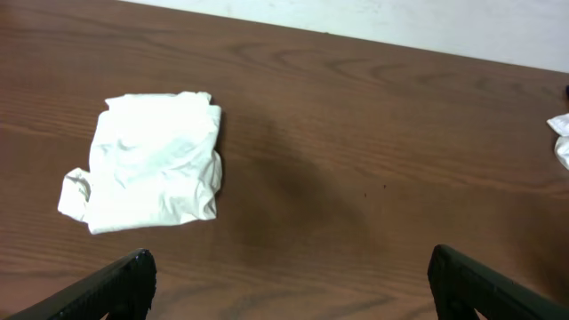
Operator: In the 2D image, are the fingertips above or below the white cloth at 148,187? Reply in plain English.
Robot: In the 2D image, the fingertips are below the white cloth at 148,187.
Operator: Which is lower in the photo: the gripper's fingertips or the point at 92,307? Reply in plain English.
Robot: The point at 92,307 is lower in the photo.
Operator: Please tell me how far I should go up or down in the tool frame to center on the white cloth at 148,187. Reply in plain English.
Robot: It's 112 mm down.
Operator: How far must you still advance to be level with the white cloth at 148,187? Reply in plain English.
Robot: Looks like 229 mm.
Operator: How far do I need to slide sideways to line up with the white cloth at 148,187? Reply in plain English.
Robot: 168 mm left, roughly.
